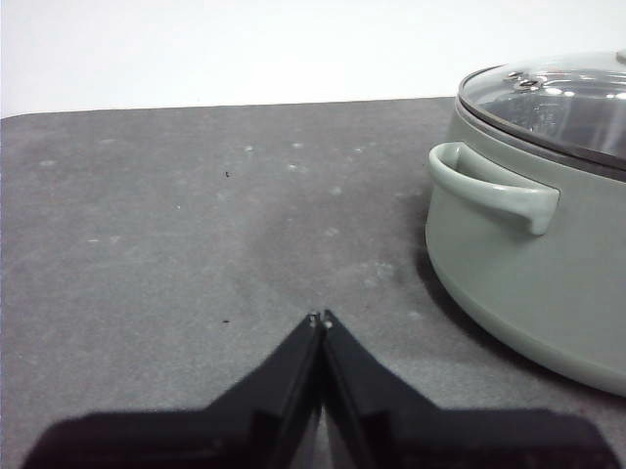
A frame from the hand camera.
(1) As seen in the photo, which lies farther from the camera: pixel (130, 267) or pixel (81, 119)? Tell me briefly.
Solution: Pixel (81, 119), by depth.
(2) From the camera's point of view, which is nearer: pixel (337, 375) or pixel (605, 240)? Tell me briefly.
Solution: pixel (337, 375)
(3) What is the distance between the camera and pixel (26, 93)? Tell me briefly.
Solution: Around 697 mm.
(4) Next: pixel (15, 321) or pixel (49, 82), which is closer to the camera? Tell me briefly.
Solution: Looks like pixel (15, 321).
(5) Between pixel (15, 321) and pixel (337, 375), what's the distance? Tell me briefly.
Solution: approx 300 mm
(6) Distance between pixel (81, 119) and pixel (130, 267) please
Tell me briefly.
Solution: ~438 mm
